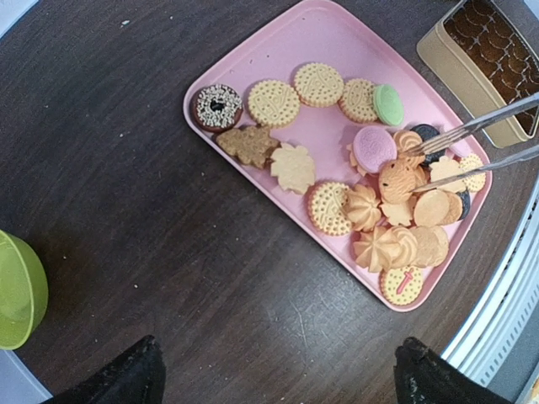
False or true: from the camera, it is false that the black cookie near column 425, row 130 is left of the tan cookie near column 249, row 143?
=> True
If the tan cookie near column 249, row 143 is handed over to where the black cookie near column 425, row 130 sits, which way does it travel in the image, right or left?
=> Right
